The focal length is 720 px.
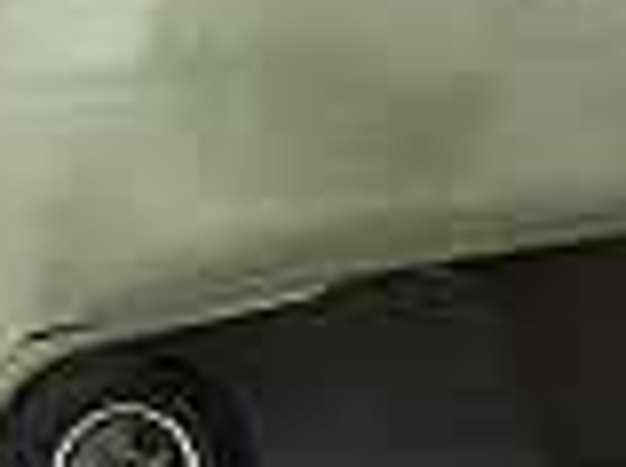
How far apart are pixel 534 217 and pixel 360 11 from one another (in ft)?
0.828

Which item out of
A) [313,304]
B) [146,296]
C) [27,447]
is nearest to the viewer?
[27,447]

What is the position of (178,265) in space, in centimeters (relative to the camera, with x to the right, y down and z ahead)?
(-10.8, 2.5, 57.0)

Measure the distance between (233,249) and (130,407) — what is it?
329 millimetres

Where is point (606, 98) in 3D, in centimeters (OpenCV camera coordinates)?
(29.6, -13.6, 74.0)

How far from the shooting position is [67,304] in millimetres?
539

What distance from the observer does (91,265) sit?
552 mm

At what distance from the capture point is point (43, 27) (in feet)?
1.943

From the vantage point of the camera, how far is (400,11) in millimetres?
693

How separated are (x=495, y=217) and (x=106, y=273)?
1.141 feet

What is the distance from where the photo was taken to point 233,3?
0.646 m

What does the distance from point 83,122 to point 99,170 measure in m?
0.042

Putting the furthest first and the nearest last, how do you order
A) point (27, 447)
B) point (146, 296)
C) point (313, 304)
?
point (146, 296) → point (313, 304) → point (27, 447)

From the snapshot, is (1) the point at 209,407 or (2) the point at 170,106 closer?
(1) the point at 209,407

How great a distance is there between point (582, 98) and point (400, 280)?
0.496m

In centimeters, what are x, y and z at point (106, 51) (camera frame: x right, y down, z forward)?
(-17.3, -15.3, 60.2)

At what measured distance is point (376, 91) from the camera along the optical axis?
664 mm

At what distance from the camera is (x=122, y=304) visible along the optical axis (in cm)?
55.0

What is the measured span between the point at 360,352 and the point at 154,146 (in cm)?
34.7

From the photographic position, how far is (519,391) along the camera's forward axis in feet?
1.034

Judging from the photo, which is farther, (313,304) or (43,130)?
(43,130)

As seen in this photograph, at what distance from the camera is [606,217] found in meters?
0.701

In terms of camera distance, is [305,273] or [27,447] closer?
[27,447]
